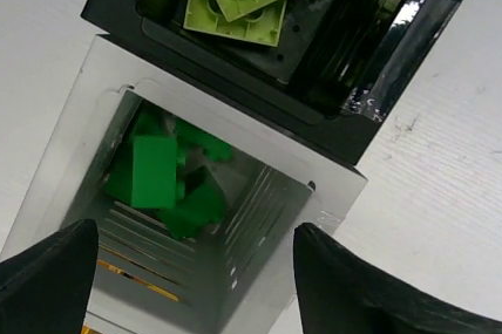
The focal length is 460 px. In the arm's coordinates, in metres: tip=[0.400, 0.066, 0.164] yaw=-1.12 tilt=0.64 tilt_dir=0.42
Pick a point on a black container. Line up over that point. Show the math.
Black container: pixel (360, 31)
Spot straight below the gripper: (195, 157)
Offset right in the picture ~ 0.064 m
Offset up in the picture ~ 0.066 m
Picture right, in the arm's axes = (cos(yaw), sin(yaw)) = (cos(-1.12), sin(-1.12)) = (0.436, -0.900)
Picture up, in the arm's axes = (-sin(yaw), cos(yaw)) = (0.900, 0.436)
Move = offset right * picture right + offset up * picture up = 0.064 * (0.436, -0.900) + 0.066 * (0.900, 0.436) = (0.087, -0.029) m
New position = tip + move = (0.400, 0.066) + (0.087, -0.029) = (0.487, 0.037) m
Distance to move = sqrt(0.087**2 + (-0.029)**2) = 0.092 m
Lined up before the move (within 0.02 m)? 0.092 >= 0.02, so no
